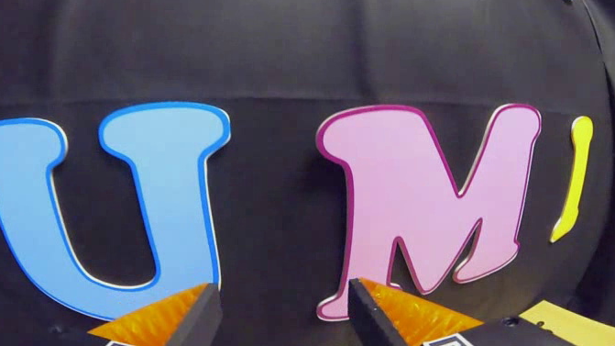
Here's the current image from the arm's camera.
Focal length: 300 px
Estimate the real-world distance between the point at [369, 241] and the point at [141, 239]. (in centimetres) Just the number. 24.4
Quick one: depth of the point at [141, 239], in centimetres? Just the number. 25.9
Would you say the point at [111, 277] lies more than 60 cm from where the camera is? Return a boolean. False
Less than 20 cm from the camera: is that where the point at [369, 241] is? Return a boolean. False
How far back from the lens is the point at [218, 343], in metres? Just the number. 0.317
